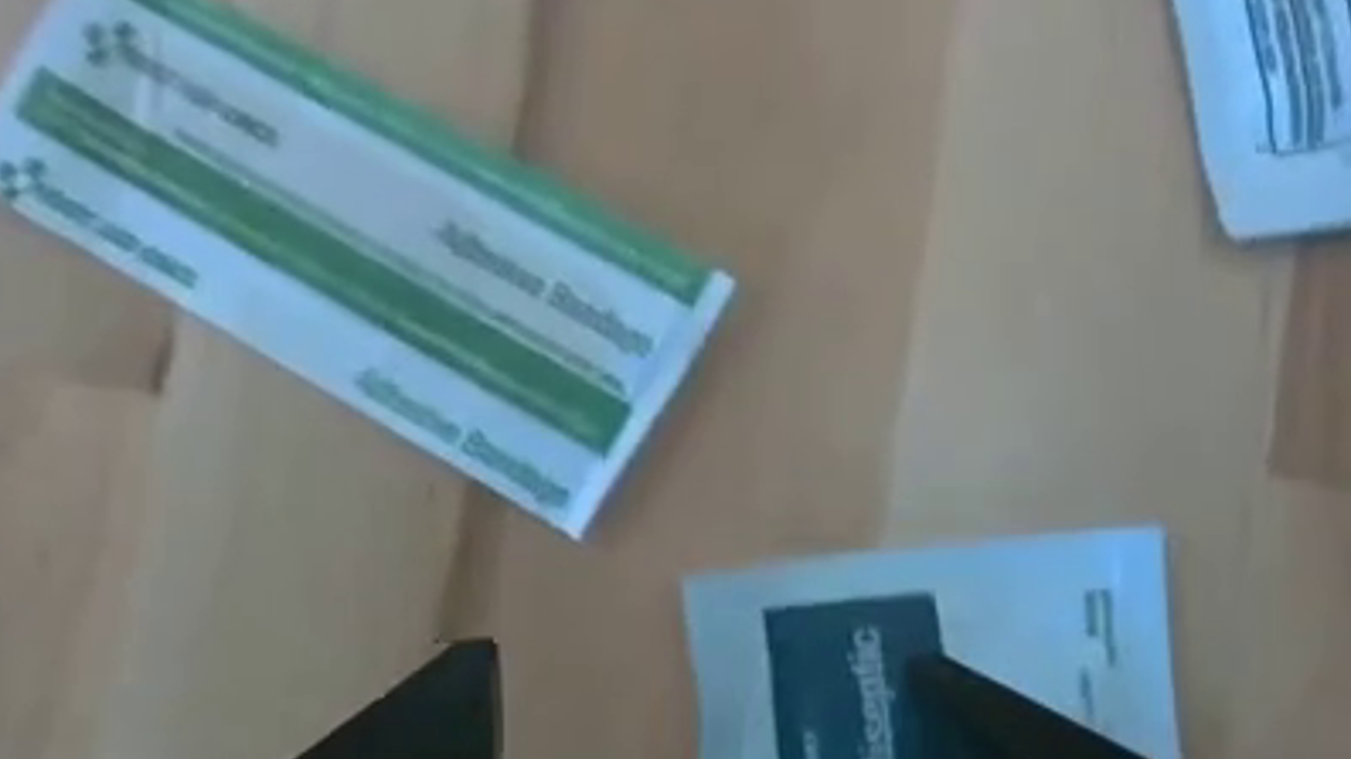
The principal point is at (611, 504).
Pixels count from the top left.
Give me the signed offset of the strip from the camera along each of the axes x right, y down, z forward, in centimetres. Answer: (-3.1, -3.4, 13.2)
